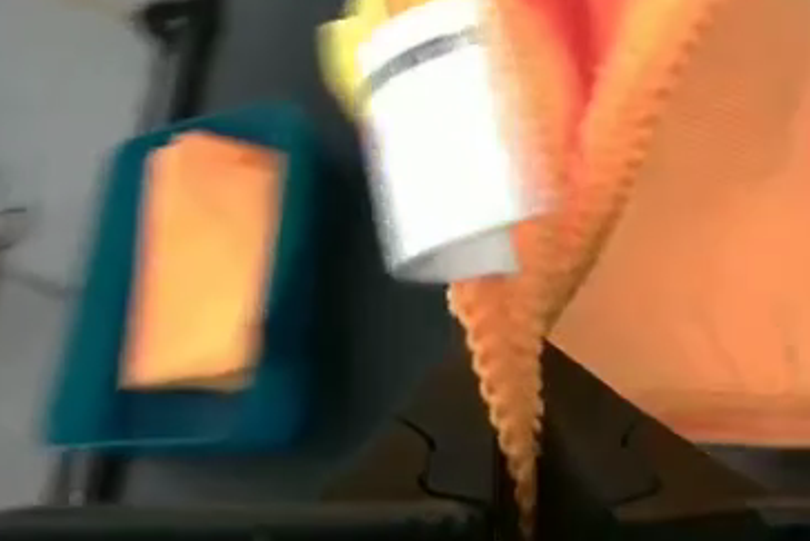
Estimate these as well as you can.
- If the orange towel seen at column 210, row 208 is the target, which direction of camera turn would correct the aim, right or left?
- left
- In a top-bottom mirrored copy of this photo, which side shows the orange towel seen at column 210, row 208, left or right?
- left
